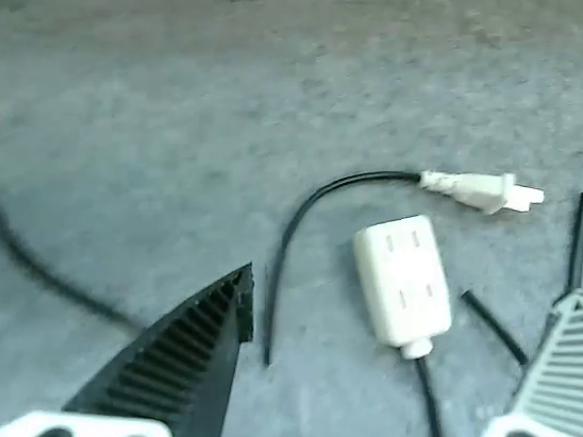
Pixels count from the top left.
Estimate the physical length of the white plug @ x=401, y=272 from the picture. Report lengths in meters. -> 0.058 m, roughly.
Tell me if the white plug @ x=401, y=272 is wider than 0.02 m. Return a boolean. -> True
